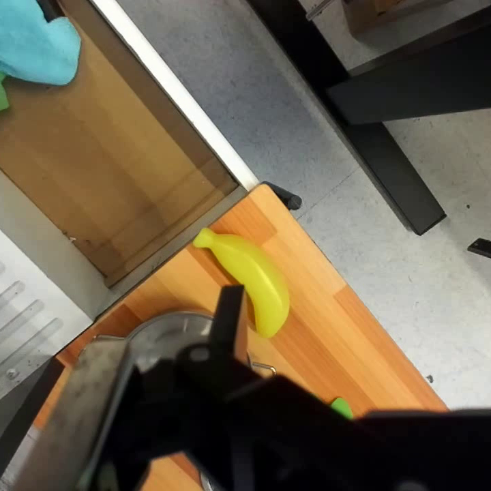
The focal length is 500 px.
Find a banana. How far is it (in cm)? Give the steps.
Location: (264, 283)
Endpoints: (219, 234), (284, 323)
Size in pixels = sqrt((284 - 219)**2 + (323 - 234)**2) = 110 px
Real size ~ 8.0 cm
Depth = focal length * real size / size in pixels = 500 * 8.0 / 110 = 36.4 cm
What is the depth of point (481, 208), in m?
1.057
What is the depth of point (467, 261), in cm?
106.4
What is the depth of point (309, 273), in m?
0.387
